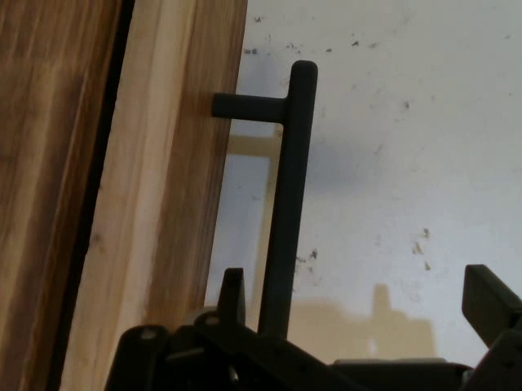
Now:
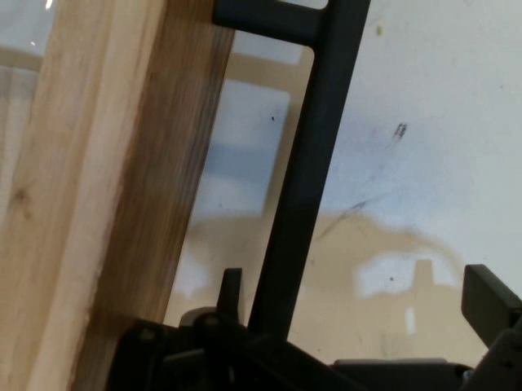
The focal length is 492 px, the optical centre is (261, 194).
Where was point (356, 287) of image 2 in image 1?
out of view
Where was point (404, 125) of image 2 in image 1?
out of view
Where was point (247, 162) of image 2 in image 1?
out of view
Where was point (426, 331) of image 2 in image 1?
out of view
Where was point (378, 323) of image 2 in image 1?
out of view
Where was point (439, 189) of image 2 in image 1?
out of view
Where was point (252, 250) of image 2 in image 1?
out of view
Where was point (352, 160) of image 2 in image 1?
out of view
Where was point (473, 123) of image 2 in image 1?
out of view
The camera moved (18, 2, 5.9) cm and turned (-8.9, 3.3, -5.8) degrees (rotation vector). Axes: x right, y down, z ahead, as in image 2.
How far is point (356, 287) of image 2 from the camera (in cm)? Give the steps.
In image 1: out of view, so can't triangulate
Estimated depth ≈ 24.5 cm
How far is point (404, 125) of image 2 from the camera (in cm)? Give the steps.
In image 1: out of view, so can't triangulate
Estimated depth ≈ 24.8 cm
